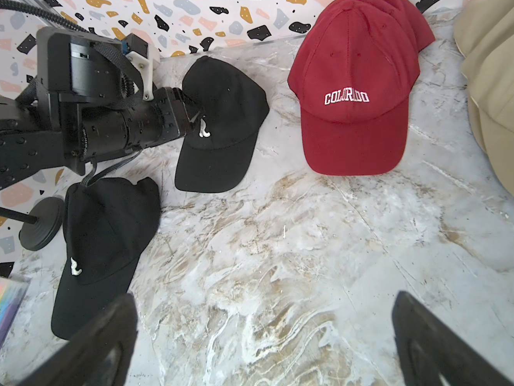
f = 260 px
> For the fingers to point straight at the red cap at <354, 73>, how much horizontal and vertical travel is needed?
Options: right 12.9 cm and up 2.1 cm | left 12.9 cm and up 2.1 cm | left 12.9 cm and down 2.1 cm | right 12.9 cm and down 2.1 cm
right 12.9 cm and up 2.1 cm
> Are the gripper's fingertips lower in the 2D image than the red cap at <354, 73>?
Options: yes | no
yes
